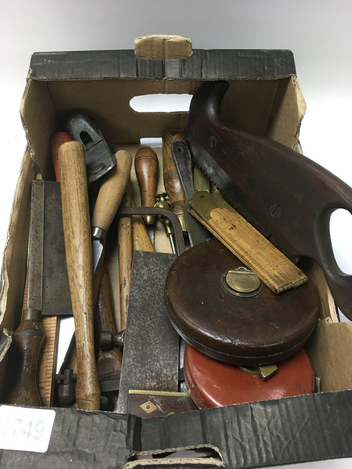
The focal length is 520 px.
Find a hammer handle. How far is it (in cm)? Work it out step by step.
Position in the image: (79, 267)
Opposite edges: (70, 141), (88, 410)
Span in pixels = sqrt((88 - 70)**2 + (410 - 141)**2) = 270 px
True span ~ 28.0 cm
Distance from the camera = focal length * true span / span in pixels = 520 * 28.0 / 270 = 53.9 cm
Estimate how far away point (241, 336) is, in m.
0.46
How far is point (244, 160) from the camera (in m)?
0.56
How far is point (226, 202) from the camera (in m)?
0.60
